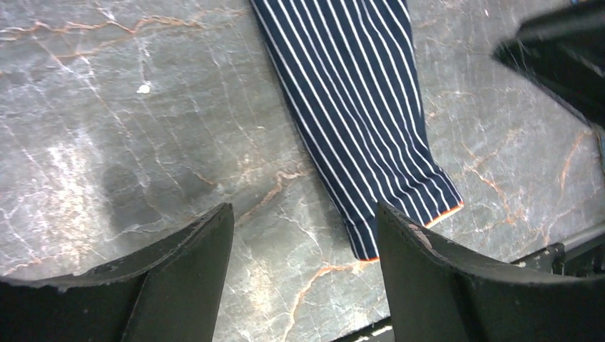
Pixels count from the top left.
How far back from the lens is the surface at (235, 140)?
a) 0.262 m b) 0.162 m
b

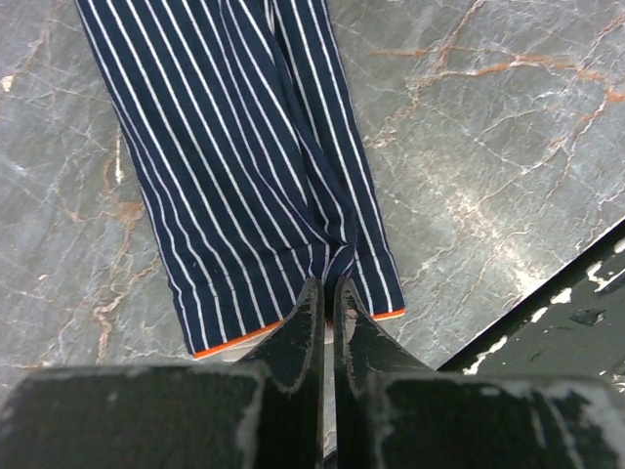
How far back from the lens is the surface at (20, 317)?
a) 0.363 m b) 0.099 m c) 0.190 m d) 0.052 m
c

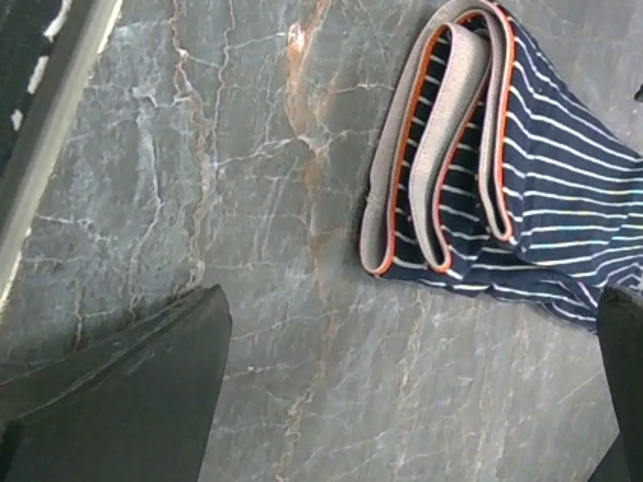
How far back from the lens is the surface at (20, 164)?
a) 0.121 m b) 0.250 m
a

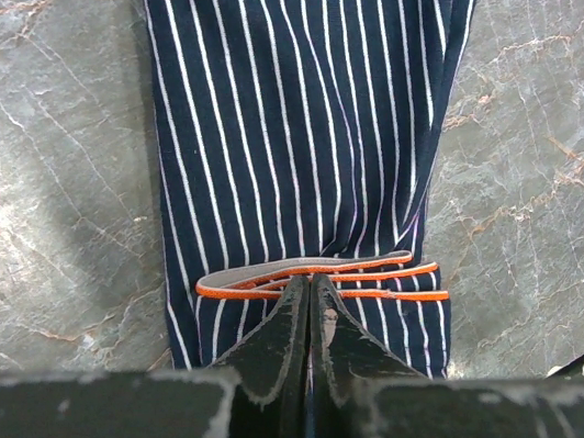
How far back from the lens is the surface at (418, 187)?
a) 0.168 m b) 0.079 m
a

